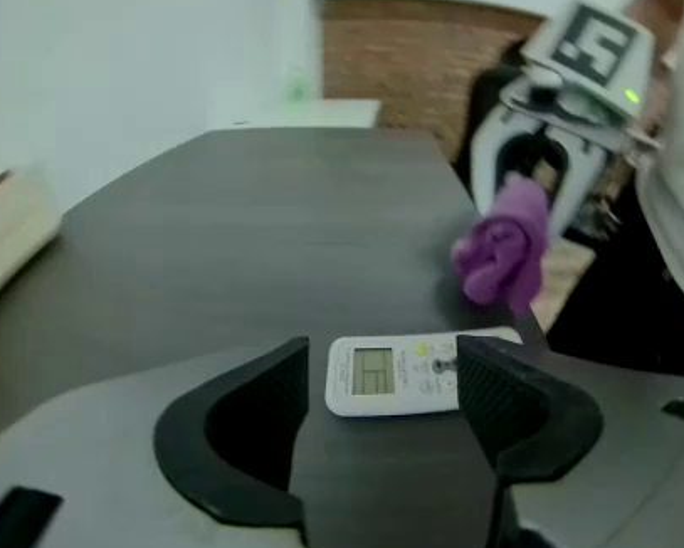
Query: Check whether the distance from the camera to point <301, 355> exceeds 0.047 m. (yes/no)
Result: Yes.
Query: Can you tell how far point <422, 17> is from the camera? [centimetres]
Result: 100.1 cm.
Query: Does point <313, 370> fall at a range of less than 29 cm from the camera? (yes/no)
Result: Yes.
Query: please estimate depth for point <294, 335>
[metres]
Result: 0.205 m.
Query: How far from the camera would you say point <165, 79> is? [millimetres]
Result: 544 mm.
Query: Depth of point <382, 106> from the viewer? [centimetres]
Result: 143.2 cm.
